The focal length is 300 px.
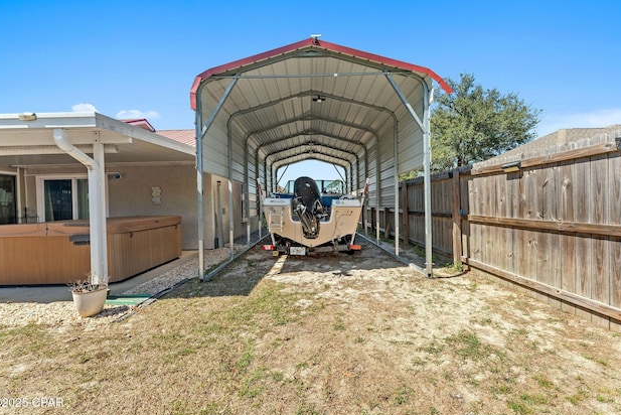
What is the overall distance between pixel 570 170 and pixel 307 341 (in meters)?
3.63

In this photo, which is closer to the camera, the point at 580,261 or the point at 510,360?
the point at 510,360

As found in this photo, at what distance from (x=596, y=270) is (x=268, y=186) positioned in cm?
1346

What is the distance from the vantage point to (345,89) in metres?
7.16

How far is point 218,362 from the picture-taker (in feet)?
9.11

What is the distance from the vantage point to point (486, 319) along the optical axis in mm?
3616

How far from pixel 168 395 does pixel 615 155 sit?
15.3 feet

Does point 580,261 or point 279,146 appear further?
point 279,146

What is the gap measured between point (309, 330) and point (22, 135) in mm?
5107

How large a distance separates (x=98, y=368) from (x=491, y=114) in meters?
27.7

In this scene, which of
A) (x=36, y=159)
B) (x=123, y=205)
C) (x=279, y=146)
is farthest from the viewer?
(x=279, y=146)

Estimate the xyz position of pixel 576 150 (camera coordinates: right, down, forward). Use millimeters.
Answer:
(3063, -657, 3448)

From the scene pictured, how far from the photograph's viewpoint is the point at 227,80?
5989 millimetres

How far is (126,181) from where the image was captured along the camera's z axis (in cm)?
875

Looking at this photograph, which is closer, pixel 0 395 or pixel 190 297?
pixel 0 395

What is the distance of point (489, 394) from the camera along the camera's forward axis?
7.35 ft

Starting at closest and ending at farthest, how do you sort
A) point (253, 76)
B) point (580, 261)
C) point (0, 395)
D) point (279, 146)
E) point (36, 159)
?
point (0, 395) → point (580, 261) → point (253, 76) → point (36, 159) → point (279, 146)

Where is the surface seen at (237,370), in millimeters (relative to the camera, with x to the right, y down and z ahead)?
(-641, 1416, 2637)

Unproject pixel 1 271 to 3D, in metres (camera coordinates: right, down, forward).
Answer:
(-5.42, 1.12, 5.33)

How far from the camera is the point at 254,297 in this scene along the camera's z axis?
4.62 meters

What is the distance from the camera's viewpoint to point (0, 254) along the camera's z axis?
5312 millimetres

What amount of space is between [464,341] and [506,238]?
2.34 meters

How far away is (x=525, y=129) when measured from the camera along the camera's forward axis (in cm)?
2355
